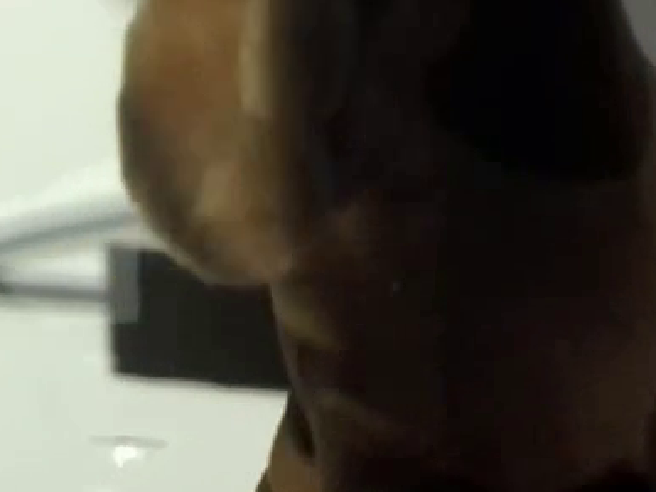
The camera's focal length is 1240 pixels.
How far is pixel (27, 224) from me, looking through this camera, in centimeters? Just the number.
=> 24.2
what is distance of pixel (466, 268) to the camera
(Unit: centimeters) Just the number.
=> 16.4
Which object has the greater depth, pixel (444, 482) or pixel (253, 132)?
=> pixel (444, 482)
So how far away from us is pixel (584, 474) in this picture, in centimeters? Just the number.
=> 16.5
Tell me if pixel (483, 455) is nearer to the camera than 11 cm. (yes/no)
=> No
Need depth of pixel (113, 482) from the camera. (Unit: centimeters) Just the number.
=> 26.8
